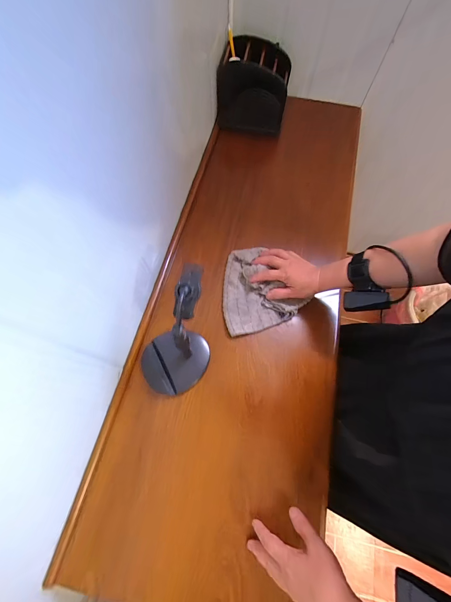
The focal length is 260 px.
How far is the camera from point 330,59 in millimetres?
792

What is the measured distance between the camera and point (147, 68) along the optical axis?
431 mm

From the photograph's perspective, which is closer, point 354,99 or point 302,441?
point 302,441

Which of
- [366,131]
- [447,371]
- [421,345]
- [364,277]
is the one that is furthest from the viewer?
[366,131]

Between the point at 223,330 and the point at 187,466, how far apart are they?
0.812 ft

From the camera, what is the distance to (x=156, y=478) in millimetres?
443

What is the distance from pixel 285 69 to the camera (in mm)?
663

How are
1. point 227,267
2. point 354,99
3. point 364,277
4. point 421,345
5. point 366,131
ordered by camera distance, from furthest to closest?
point 354,99 > point 366,131 > point 227,267 > point 364,277 > point 421,345

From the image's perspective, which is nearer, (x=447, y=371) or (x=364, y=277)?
(x=447, y=371)

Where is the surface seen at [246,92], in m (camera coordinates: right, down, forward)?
(0.049, -0.490, 0.619)

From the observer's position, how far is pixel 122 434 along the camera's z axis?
0.470 metres

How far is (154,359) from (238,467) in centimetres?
24.2

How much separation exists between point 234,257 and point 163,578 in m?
0.553

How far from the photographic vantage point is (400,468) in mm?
251

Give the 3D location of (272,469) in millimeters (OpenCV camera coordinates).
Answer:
(81, 289, 451)

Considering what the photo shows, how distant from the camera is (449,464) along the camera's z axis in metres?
0.204

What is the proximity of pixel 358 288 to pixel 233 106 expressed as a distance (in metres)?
0.548

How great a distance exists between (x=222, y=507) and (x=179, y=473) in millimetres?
88

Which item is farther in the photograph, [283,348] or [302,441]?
[283,348]

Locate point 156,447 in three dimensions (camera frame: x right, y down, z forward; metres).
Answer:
(-0.122, 0.257, 0.462)

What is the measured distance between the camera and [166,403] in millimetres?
483

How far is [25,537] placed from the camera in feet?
2.507

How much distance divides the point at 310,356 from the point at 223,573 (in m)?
0.363
